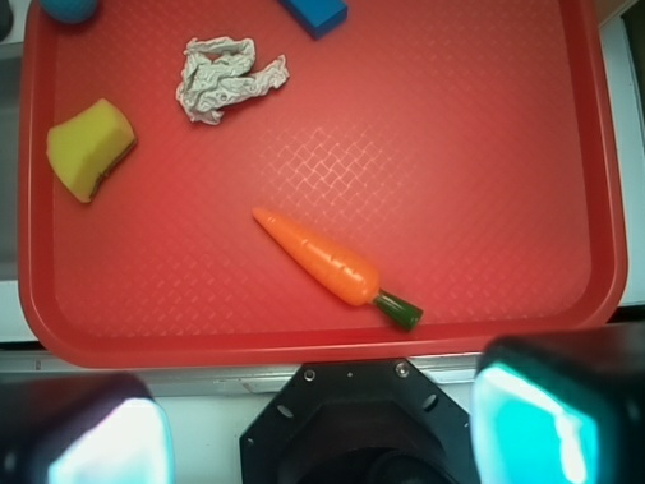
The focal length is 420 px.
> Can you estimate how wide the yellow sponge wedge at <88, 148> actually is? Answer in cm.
around 5.8 cm
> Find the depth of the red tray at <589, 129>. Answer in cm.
around 29.5 cm
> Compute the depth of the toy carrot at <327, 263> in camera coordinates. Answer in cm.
around 27.4 cm
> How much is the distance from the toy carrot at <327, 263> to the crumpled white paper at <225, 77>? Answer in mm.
around 136 mm
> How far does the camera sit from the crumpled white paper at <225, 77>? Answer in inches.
around 10.4 in
